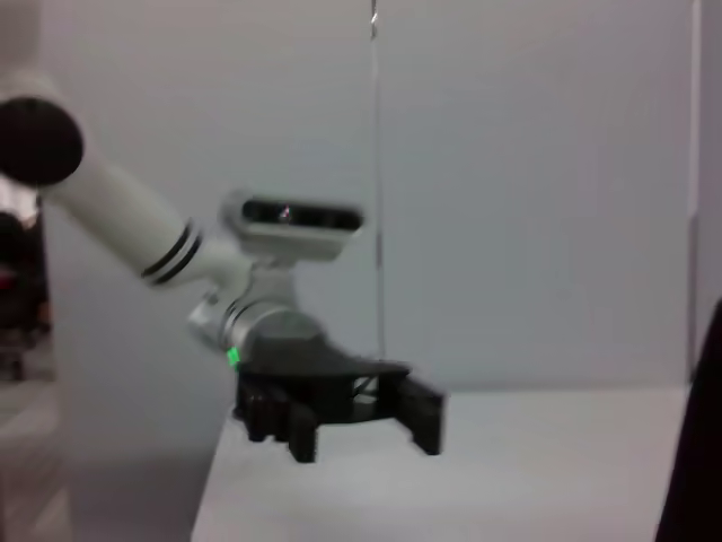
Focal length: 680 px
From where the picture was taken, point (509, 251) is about 0.908 metres away.
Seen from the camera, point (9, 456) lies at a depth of 2.355 metres.
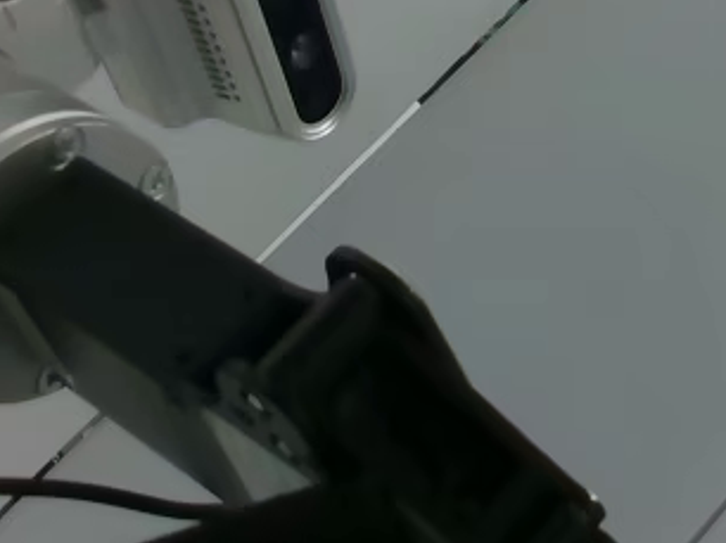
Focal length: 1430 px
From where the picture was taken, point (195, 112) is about 0.321 metres away.
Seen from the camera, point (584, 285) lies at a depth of 0.821 metres.
